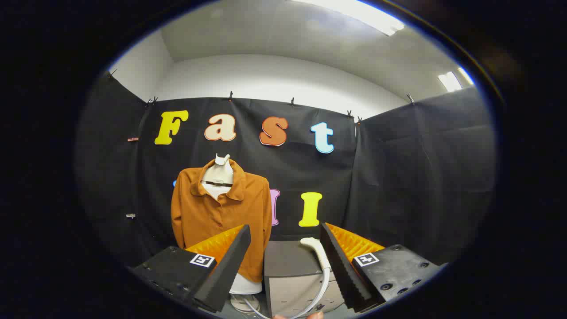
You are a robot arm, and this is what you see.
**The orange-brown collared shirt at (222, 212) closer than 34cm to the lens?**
Nope

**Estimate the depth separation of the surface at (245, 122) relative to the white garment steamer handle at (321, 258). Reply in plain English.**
The distance from the camera to the surface at (245, 122) exceeds that to the white garment steamer handle at (321, 258) by 56.8cm.

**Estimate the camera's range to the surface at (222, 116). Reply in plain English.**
The camera is separated from the surface at (222, 116) by 94.1cm.

